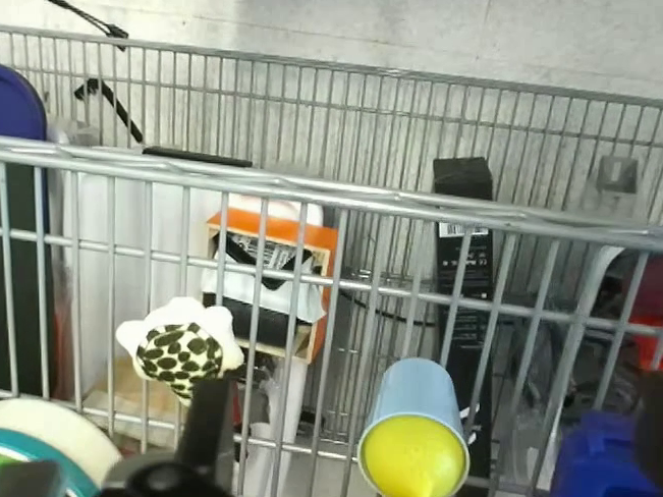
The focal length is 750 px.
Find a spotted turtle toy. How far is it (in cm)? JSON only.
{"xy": [181, 350], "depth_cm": 36.4}
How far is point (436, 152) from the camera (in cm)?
98.3
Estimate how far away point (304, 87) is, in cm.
99.7
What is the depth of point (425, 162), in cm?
99.2
